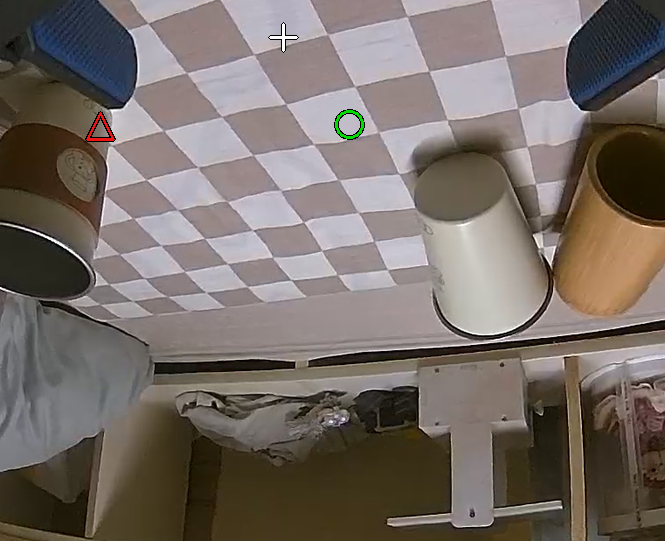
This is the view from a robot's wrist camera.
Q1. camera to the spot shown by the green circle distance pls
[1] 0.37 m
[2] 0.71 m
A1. 1

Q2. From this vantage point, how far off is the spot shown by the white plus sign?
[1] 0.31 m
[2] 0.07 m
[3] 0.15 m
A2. 1

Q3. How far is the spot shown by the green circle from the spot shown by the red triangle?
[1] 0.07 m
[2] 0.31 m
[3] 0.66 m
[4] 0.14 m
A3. 4

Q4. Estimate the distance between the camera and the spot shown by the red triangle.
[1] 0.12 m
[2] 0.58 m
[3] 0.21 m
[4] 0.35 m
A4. 4

